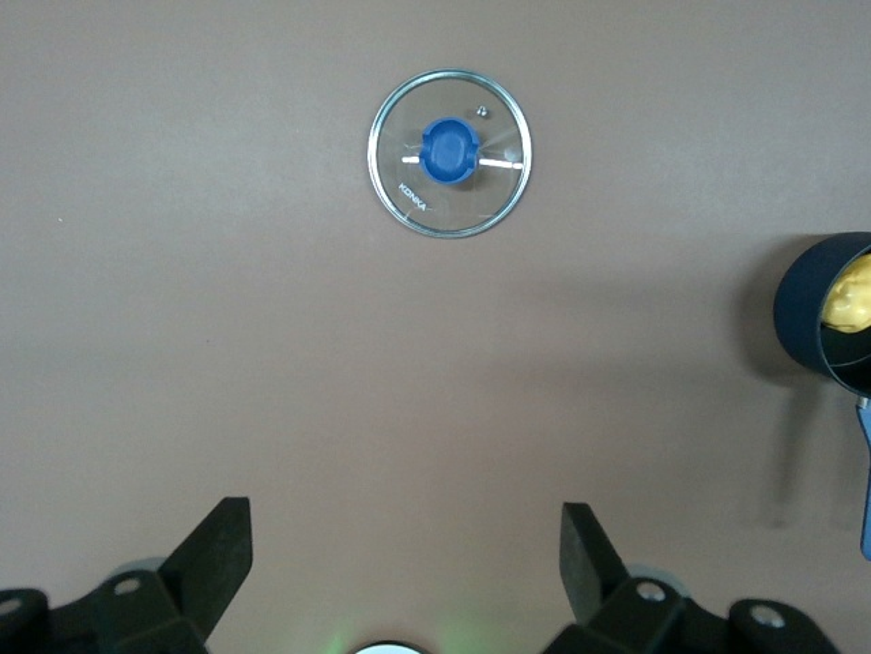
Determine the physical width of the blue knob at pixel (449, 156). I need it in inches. 2.1 in
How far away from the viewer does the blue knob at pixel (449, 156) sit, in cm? 50.7 cm
